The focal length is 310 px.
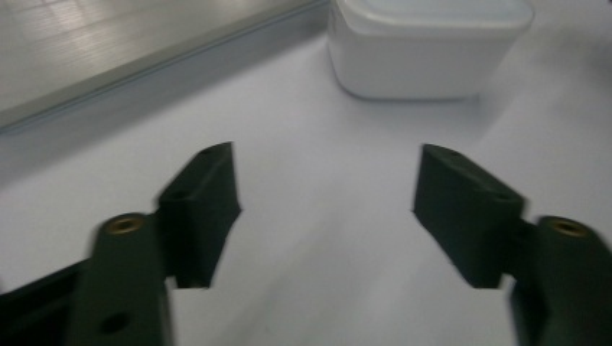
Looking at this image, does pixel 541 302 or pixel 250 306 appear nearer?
pixel 541 302

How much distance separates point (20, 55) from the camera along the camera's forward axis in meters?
0.218

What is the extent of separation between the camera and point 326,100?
0.233m

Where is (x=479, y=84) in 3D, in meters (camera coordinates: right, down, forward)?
(0.124, -0.063, 0.222)

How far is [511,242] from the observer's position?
0.251 feet

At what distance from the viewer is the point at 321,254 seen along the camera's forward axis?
6.25 inches

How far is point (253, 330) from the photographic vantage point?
135mm

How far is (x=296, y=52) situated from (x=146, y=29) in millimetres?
121

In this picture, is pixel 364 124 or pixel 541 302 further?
pixel 364 124

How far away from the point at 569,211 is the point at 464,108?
96 millimetres

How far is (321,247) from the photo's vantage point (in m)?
0.161

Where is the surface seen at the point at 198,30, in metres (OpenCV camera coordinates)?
(-0.086, -0.114, 0.249)

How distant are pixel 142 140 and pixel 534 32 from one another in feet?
1.243

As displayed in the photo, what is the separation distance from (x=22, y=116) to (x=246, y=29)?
0.173m

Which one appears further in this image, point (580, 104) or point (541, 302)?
point (580, 104)

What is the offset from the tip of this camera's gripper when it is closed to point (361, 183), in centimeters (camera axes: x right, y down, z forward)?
(2.3, 0.4, 7.6)

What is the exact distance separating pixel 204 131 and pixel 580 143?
10.37 inches

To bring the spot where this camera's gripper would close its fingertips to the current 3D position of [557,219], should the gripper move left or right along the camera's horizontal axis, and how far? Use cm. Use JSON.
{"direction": "right", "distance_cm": 5.0}

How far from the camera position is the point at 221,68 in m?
0.248

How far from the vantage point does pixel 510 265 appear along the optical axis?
7.7cm

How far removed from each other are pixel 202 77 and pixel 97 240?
19.7 centimetres

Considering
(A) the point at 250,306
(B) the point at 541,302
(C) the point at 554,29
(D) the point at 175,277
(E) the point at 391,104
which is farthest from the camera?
(C) the point at 554,29

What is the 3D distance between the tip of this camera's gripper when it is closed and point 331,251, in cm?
6.2

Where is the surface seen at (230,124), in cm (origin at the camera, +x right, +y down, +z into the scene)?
(-5.1, -3.3, 21.1)

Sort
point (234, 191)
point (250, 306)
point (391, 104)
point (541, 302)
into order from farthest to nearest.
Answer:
point (391, 104)
point (250, 306)
point (234, 191)
point (541, 302)

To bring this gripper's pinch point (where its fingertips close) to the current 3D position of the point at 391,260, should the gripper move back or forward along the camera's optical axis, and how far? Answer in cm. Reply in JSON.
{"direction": "forward", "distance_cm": 4.7}

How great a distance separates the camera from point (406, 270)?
15.6 cm
